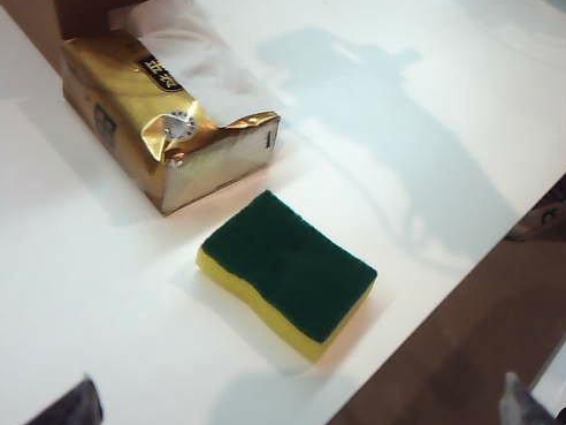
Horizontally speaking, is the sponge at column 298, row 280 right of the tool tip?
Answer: no
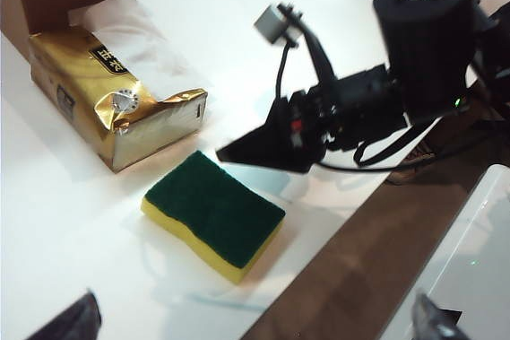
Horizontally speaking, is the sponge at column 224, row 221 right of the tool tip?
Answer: no
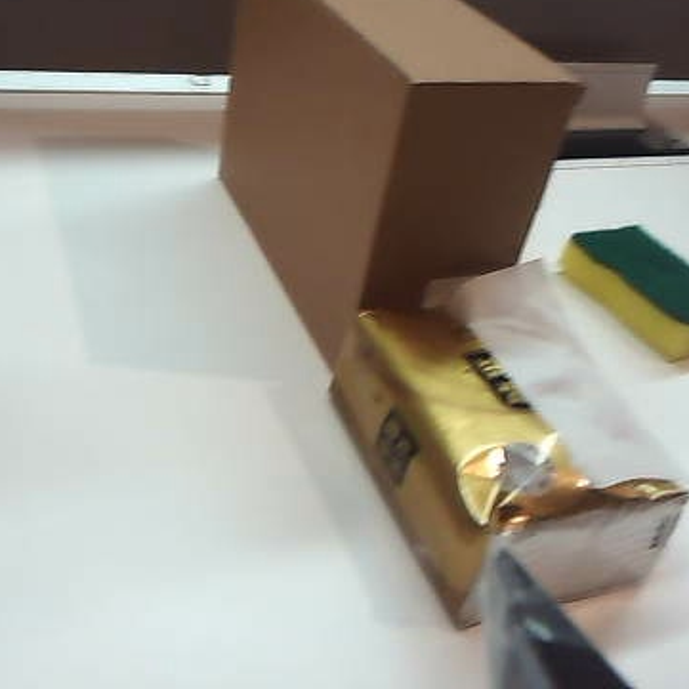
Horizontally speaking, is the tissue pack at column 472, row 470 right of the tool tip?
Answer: yes
